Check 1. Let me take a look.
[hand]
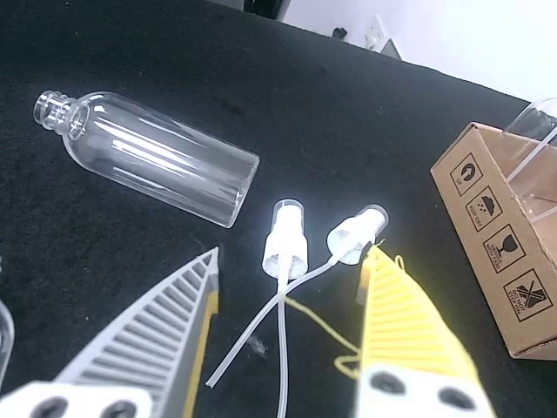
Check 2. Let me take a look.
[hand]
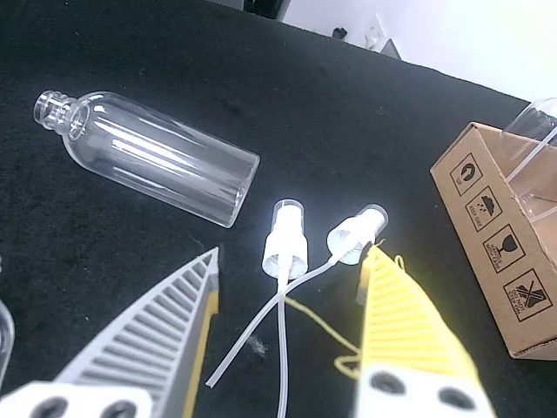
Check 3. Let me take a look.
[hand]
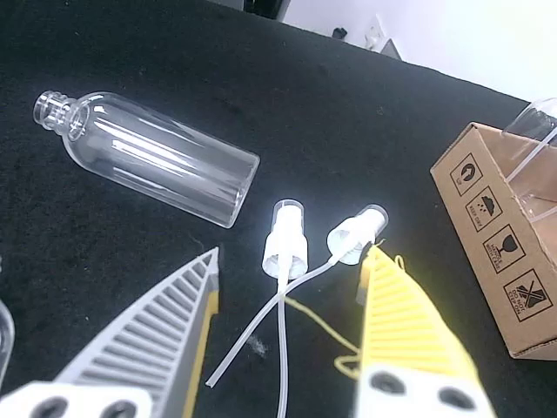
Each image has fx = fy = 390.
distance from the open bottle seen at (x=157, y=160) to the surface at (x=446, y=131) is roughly 29.0 centimetres
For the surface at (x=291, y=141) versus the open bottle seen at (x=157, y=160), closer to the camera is the open bottle seen at (x=157, y=160).
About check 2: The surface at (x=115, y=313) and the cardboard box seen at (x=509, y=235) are 22.9 centimetres apart.
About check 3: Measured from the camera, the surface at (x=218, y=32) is 36.2 centimetres away.
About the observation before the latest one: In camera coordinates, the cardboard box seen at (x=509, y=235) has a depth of 24.5 centimetres.
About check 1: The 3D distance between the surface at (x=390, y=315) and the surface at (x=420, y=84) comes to 38.0 centimetres.
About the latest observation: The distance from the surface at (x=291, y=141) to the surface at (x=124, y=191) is 13.0 centimetres.
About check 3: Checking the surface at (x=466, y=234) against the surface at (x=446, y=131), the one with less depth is the surface at (x=466, y=234).
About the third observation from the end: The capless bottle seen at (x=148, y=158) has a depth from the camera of 20.6 centimetres.
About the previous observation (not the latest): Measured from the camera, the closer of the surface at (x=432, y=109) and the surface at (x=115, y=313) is the surface at (x=115, y=313).
